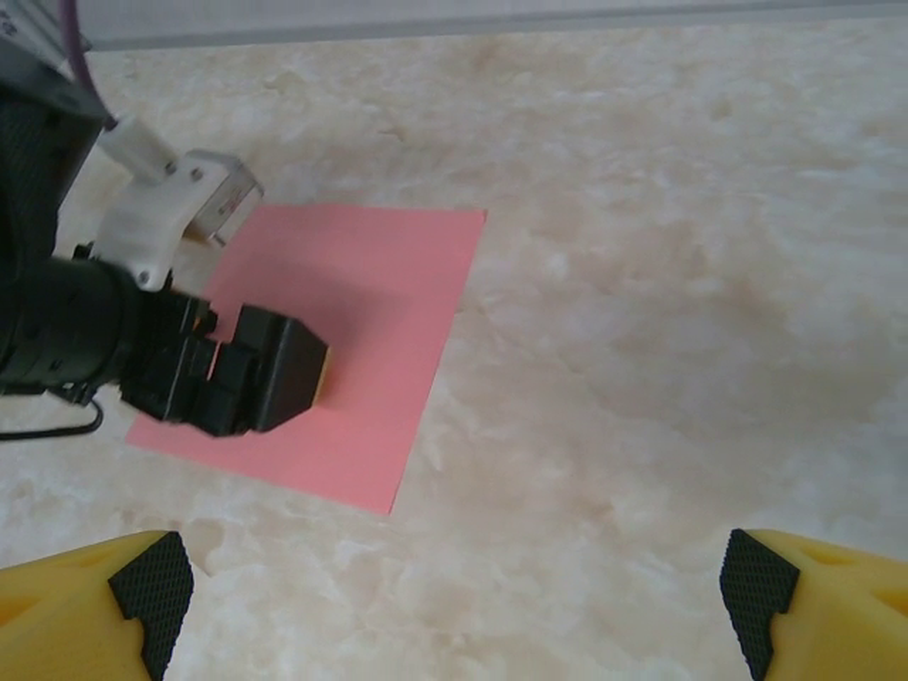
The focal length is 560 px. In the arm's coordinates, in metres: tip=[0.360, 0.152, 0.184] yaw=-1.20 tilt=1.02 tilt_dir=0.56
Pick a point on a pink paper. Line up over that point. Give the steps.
Pink paper: at (373, 277)
Where the gripper would land: (575, 630)
Offset right in the picture ≈ -0.104 m
Offset up in the picture ≈ 0.207 m
Picture right, in the arm's axes = (cos(yaw), sin(yaw)) = (cos(-1.20), sin(-1.20)) = (0.362, -0.932)
Picture up, in the arm's axes = (-sin(yaw), cos(yaw)) = (0.932, 0.362)
Move = offset right × picture right + offset up × picture up = -0.104 × (0.362, -0.932) + 0.207 × (0.932, 0.362) = (0.155, 0.172) m
New position = tip + move = (0.360, 0.152) + (0.155, 0.172) = (0.515, 0.324) m
Distance to move = √(0.155² + 0.172²) = 0.232 m
Lined up to begin with (within 0.02 m)? 0.232 ≥ 0.02, so no
